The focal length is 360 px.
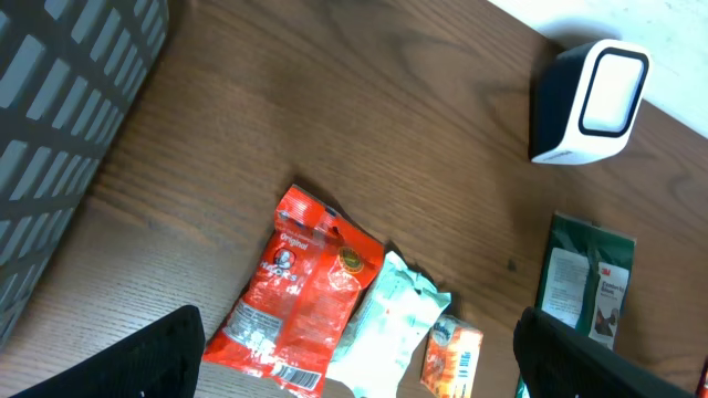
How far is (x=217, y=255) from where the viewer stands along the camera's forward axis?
0.316m

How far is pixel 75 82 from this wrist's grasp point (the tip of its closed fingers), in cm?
16.8

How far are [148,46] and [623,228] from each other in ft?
1.835

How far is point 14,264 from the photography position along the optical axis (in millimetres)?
193

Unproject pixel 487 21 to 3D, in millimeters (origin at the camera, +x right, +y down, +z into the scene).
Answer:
(149, -203, 407)

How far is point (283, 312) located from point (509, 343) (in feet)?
0.888

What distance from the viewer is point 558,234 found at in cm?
42.9

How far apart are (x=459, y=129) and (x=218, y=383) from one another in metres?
0.344

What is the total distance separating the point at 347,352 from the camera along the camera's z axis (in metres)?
0.328

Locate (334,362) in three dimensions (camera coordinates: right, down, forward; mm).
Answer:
(-20, 149, 329)

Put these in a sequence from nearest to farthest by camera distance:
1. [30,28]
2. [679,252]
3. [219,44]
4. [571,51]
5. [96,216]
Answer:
[30,28] → [96,216] → [219,44] → [571,51] → [679,252]

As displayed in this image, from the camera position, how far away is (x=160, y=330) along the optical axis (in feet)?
0.253

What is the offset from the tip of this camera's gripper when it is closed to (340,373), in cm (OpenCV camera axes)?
(-1.4, 12.8, 23.8)

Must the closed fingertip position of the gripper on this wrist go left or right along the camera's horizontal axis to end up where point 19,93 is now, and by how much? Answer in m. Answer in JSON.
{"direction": "left", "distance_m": 0.121}

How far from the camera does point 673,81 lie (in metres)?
0.441

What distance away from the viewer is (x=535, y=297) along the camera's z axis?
0.423 metres

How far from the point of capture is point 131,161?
0.970 feet

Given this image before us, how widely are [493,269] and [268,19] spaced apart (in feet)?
1.147

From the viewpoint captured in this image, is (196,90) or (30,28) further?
(196,90)

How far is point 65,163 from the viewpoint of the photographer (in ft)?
0.627

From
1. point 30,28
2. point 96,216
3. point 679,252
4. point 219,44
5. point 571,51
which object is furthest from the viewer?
point 679,252

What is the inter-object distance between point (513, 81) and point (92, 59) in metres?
0.403

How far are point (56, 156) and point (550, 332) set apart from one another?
0.221 metres

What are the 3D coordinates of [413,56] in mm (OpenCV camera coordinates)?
(60, -150, 377)

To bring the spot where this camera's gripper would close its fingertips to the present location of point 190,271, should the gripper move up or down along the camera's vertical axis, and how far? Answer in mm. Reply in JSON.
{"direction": "down", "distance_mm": 28}

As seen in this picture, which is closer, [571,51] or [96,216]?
[96,216]

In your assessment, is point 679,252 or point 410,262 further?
point 679,252
